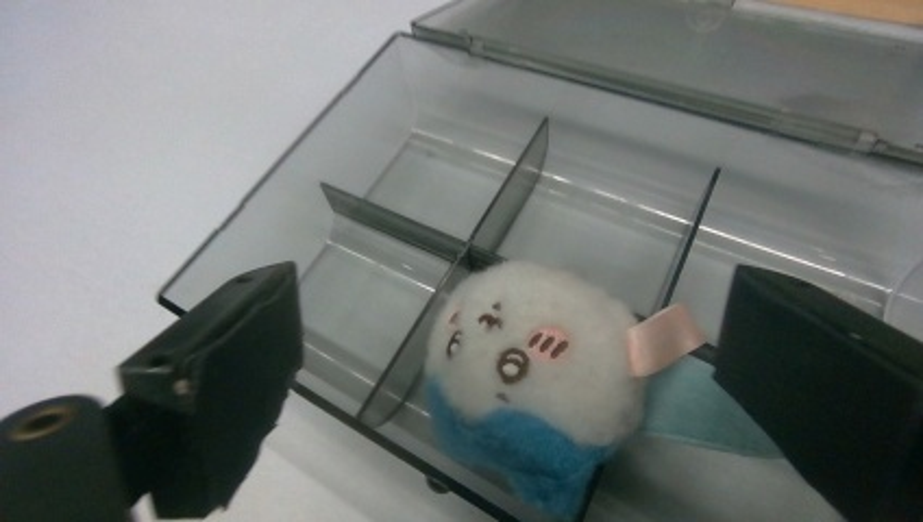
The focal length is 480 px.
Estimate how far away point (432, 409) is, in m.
0.122
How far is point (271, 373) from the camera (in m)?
0.074
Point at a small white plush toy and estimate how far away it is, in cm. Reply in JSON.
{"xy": [534, 368], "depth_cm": 10.5}
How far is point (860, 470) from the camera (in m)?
0.063
